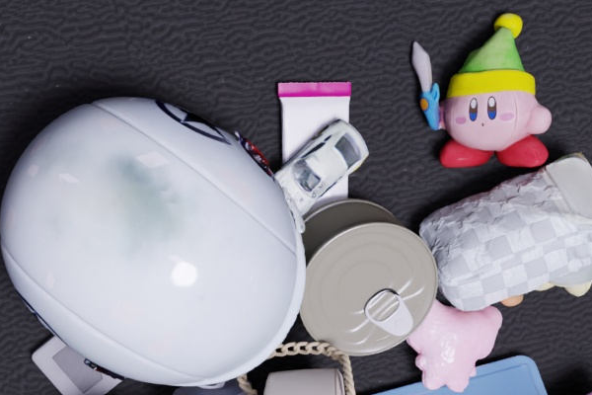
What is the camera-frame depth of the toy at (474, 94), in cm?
83.3
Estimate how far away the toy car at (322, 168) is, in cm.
82.3
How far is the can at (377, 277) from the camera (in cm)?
82.4
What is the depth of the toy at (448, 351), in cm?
87.6
